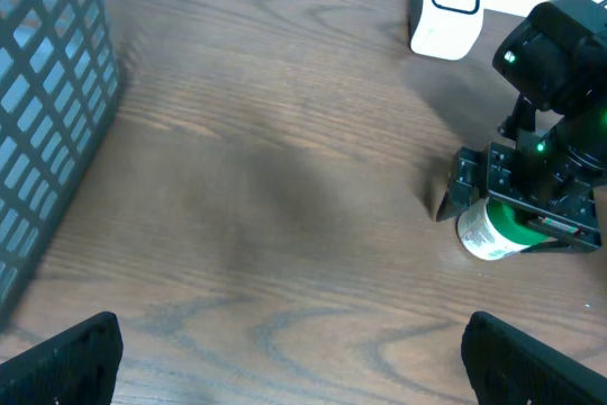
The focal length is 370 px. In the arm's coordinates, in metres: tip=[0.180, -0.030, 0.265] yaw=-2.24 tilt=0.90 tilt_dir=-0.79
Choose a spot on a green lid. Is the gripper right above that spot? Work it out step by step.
Green lid: pixel (503, 214)
Where the gripper would land: (242, 362)
Offset right in the picture ≈ 0.236 m
Offset up in the picture ≈ 0.132 m
Picture right, in the arm's axes = (cos(yaw), sin(yaw)) = (cos(-2.24), sin(-2.24)) = (-0.620, -0.784)
Picture up, in the arm's axes = (-sin(yaw), cos(yaw)) = (0.784, -0.620)
Move = offset right × picture right + offset up × picture up = 0.236 × (-0.620, -0.784) + 0.132 × (0.784, -0.620) = (-0.043, -0.267) m
New position = tip + move = (0.180, -0.030) + (-0.043, -0.267) = (0.137, -0.297) m
Distance to move = √((-0.043)² + (-0.267)²) = 0.270 m
Lined up (within 0.02 m)? 0.270 ≥ 0.02, so no
